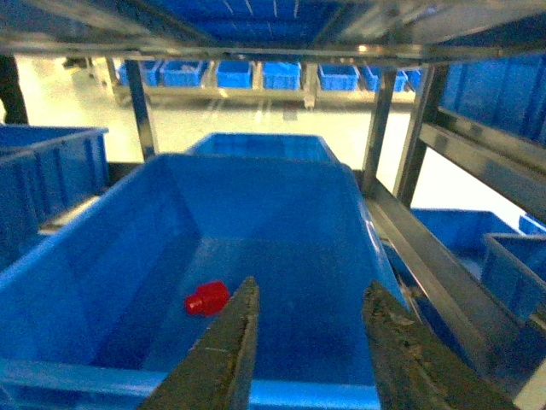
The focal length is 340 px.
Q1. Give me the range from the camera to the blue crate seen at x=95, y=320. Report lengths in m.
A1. Approximately 0.389 meters

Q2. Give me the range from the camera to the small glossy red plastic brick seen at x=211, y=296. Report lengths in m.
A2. Approximately 0.464 meters

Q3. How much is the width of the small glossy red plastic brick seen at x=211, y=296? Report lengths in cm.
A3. Approximately 4.2 centimeters

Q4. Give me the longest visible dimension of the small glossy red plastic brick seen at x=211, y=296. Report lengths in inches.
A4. Approximately 2.4 inches

